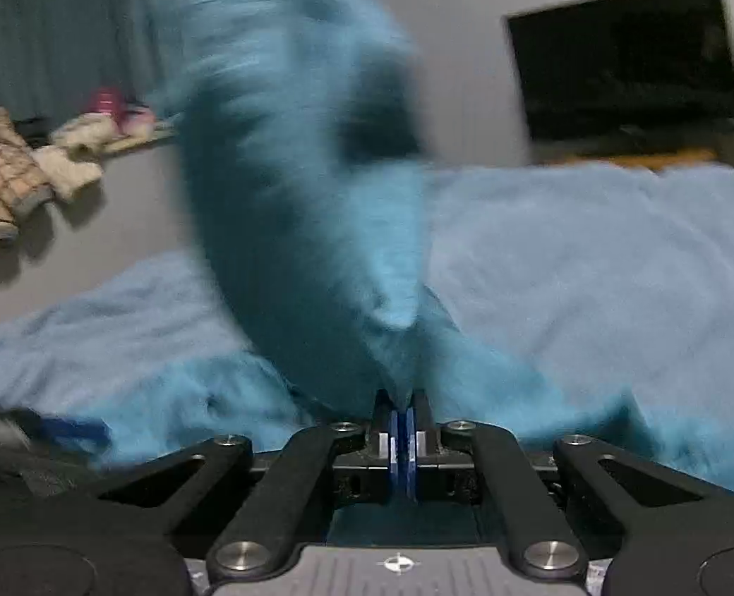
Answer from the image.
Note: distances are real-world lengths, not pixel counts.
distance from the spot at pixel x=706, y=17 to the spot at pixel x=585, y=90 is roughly 1.8 ft
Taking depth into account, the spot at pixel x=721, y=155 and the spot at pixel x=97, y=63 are 8.4 ft apart.
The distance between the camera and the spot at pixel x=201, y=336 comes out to 1.8 ft.
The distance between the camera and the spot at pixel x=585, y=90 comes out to 5.5 ft.
